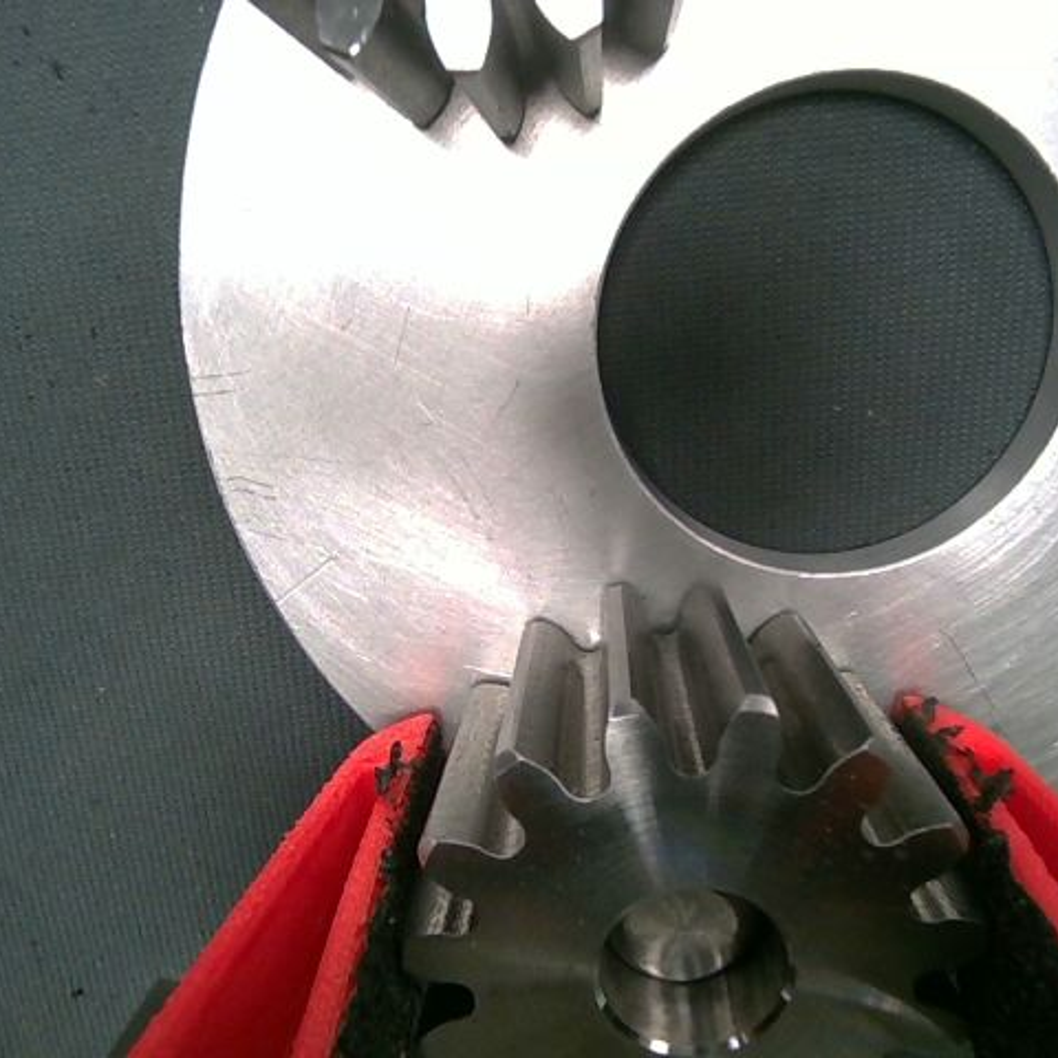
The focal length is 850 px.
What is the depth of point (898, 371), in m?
0.095
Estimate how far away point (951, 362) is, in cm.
9.5
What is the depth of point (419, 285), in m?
0.087
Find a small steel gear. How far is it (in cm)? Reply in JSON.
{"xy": [691, 849], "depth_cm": 7.0}
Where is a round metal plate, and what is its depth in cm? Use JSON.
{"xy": [389, 281], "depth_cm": 8.7}
